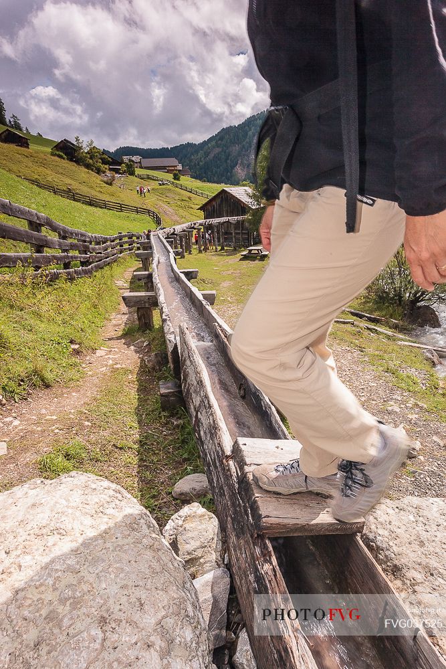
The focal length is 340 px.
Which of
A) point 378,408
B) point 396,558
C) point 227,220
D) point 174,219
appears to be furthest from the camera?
point 174,219

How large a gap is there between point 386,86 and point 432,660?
1.84 m

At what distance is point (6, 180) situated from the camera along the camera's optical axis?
22.9 metres

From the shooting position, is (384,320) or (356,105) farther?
(384,320)

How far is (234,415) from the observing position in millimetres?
3111

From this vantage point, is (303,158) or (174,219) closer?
(303,158)

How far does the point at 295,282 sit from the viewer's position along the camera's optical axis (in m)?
1.19

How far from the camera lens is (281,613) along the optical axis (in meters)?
1.25

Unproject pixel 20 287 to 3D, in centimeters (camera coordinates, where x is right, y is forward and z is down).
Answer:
(-323, 546, -75)

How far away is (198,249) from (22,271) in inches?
981

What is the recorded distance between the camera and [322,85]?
3.68 ft

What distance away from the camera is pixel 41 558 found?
1385mm

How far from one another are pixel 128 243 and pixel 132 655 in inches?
774

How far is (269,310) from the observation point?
125 centimetres

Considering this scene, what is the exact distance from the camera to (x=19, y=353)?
3900 mm

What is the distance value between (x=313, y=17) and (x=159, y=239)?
20.2 m

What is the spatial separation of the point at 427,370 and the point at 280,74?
20.4 ft

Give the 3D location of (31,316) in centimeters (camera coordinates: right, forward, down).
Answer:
(-272, 484, -25)

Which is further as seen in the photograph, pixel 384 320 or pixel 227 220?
pixel 227 220

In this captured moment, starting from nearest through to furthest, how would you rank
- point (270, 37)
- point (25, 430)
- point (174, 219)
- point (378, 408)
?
point (270, 37), point (25, 430), point (378, 408), point (174, 219)

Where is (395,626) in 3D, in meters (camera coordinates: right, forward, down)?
(0.66, 1.31, 1.12)

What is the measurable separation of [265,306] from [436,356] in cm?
704

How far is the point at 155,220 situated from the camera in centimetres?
3869
